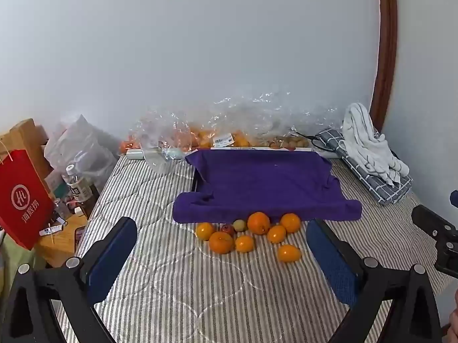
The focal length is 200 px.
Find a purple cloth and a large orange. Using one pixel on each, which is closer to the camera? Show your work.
Purple cloth: pixel (242, 182), depth ≈ 47.4 cm
Large orange: pixel (259, 223), depth ≈ 34.1 cm
Compare the depths: 34.1 < 47.4
Closer to the camera: large orange
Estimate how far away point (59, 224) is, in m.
0.520
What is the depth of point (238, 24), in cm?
50.2
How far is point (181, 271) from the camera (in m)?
0.294
